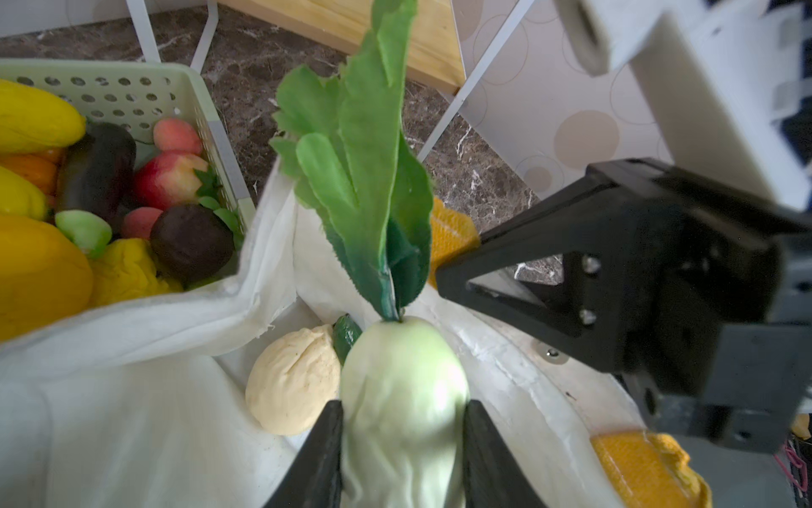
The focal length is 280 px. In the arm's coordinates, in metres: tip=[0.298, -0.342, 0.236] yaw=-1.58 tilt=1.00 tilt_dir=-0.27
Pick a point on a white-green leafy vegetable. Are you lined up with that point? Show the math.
White-green leafy vegetable: pixel (404, 385)
Going straight down, the gripper lands at: (399, 418)
Offset right in the picture ≈ -0.005 m
Offset up in the picture ≈ 0.008 m
Picture right, in the arm's axes = (cos(yaw), sin(yaw)) = (cos(-1.58), sin(-1.58)) = (-0.009, -1.000)
Picture up, in the arm's axes = (-sin(yaw), cos(yaw)) = (1.000, -0.009)
Move = offset right * picture right + offset up * picture up = -0.005 * (-0.009, -1.000) + 0.008 * (1.000, -0.009) = (0.008, 0.005) m
Target = tip + move = (0.298, -0.342) + (0.008, 0.005) = (0.306, -0.337) m
Length of the move = sqrt(0.008^2 + 0.005^2) = 0.009 m
Lined up (within 0.02 m)? 0.009 < 0.02, so yes
